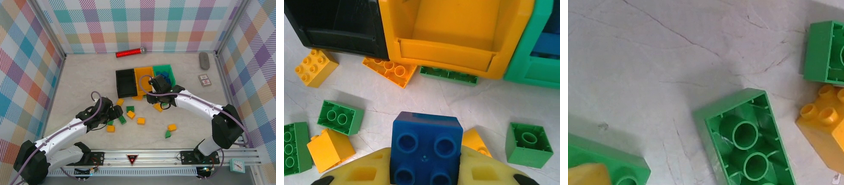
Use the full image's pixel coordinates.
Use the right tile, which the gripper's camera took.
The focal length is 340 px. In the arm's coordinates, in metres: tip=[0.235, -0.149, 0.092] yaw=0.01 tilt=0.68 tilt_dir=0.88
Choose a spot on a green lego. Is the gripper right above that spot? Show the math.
Green lego: pixel (749, 166)
Spot straight below the gripper: (672, 137)
Error right in the image ≈ 0.032 m
Error up in the image ≈ -0.014 m
Image right, in the arm's axes = (cos(yaw), sin(yaw)) = (cos(0.01), sin(0.01)) = (1.000, 0.010)
Image up, in the arm's axes = (-sin(yaw), cos(yaw)) = (-0.010, 1.000)
Move = error right * image right + error up * image up = 0.032 * (1.000, 0.010) + (-0.014) * (-0.010, 1.000) = (0.032, -0.014) m
New position = tip + move = (0.235, -0.149) + (0.032, -0.014) = (0.267, -0.163) m
Length of the move = sqrt(0.032^2 + (-0.014)^2) = 0.035 m
Lined up (within 0.02 m)? 0.035 >= 0.02, so no
